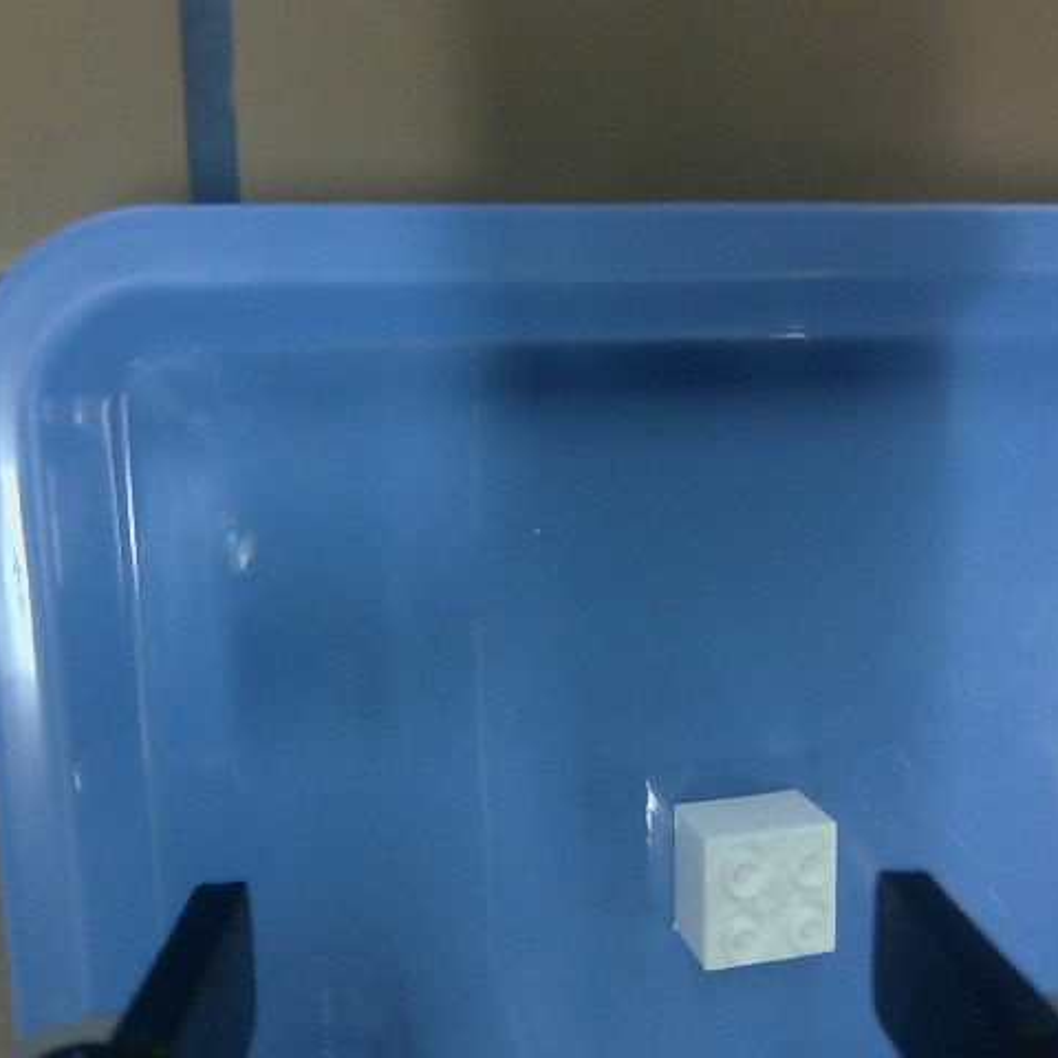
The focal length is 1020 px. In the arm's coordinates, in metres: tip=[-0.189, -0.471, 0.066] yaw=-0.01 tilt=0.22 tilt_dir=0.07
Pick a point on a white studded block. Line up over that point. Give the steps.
White studded block: pixel (757, 858)
Where the gripper would land: (465, 760)
Offset right in the picture: about 0.062 m
Offset up in the picture: about -0.022 m
Picture right, in the arm's axes = (cos(yaw), sin(yaw)) = (cos(-0.01), sin(-0.01)) = (1.000, -0.010)
Picture up, in the arm's axes = (-sin(yaw), cos(yaw)) = (0.010, 1.000)
Move = offset right * picture right + offset up * picture up = 0.062 * (1.000, -0.010) + (-0.022) * (0.010, 1.000) = (0.062, -0.023) m
New position = tip + move = (-0.189, -0.471) + (0.062, -0.023) = (-0.127, -0.494) m
Length of the move = sqrt(0.062^2 + (-0.023)^2) = 0.066 m
Lined up before moving (within 0.02 m)? 0.066 >= 0.02, so no
